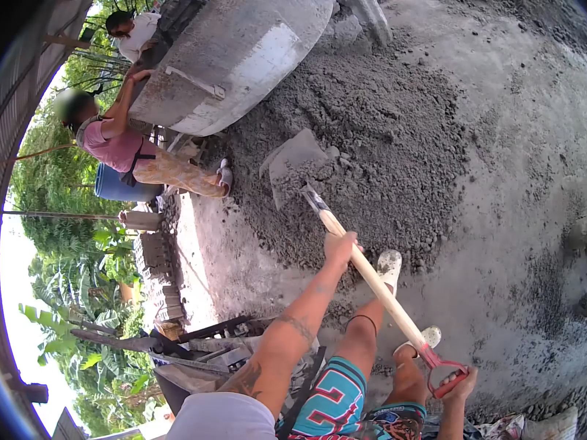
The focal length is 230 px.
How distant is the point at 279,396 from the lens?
0.256 metres

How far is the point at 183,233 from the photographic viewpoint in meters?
2.551

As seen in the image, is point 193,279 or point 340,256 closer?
point 340,256

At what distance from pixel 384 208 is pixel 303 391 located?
0.809 m

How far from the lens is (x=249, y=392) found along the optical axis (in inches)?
9.01

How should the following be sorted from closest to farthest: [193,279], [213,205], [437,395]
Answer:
[437,395] → [213,205] → [193,279]

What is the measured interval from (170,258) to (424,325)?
294.1 centimetres

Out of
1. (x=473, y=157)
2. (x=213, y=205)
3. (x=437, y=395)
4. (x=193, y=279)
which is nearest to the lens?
(x=437, y=395)

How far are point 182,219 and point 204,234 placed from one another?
2.061 feet

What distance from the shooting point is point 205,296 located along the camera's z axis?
2185 mm

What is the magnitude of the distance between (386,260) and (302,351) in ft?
2.418

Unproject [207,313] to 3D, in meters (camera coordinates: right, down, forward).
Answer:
(-0.948, 1.002, 2.191)

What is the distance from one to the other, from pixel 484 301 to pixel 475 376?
70.6cm

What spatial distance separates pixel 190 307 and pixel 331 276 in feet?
8.225

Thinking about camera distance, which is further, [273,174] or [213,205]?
[213,205]

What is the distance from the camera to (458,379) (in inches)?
14.15

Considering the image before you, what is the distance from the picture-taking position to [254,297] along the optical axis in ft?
5.627

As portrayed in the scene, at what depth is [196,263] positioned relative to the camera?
7.423ft

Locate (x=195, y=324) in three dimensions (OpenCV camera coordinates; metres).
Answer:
(-1.233, 1.253, 2.387)

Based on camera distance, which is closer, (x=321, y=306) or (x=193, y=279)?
(x=321, y=306)

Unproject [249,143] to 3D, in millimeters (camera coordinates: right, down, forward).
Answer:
(-245, -411, 1168)

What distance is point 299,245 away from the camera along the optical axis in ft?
4.336

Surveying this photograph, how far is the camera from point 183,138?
151.1cm
